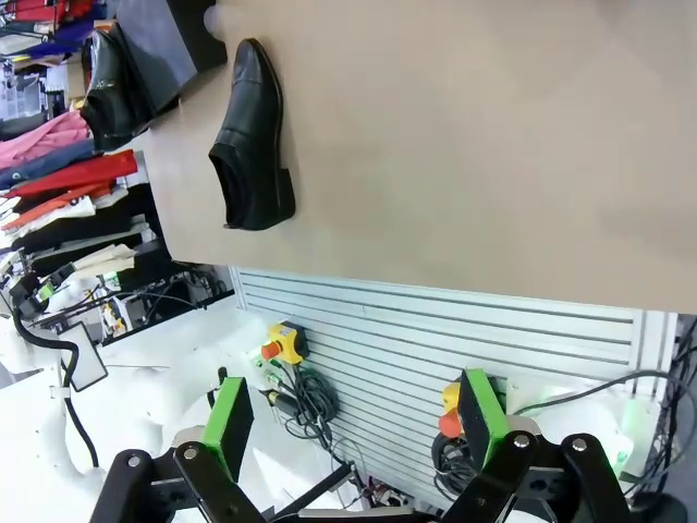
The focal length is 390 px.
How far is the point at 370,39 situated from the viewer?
1.245 ft

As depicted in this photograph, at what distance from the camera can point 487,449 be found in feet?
0.328

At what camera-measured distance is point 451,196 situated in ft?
1.260

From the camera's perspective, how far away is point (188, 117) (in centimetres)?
72.0

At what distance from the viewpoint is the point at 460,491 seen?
0.659m

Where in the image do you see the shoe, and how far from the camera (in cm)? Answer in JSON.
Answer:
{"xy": [251, 136], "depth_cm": 49.6}

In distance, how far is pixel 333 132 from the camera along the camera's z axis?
46.5 centimetres

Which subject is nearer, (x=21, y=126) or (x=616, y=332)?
(x=616, y=332)

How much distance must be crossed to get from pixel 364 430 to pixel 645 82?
87.7 cm

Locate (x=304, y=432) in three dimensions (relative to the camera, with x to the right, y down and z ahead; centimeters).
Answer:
(-13.1, 48.1, 109.0)

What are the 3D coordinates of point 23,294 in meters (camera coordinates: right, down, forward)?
(-0.693, 0.057, 0.637)

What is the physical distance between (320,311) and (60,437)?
0.690 meters

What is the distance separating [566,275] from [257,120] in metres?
0.414

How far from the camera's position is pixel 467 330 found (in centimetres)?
58.9

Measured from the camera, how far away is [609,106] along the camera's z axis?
0.246 meters

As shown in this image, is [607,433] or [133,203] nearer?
[607,433]

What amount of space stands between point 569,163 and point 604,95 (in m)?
0.068

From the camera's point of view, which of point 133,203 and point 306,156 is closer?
point 306,156
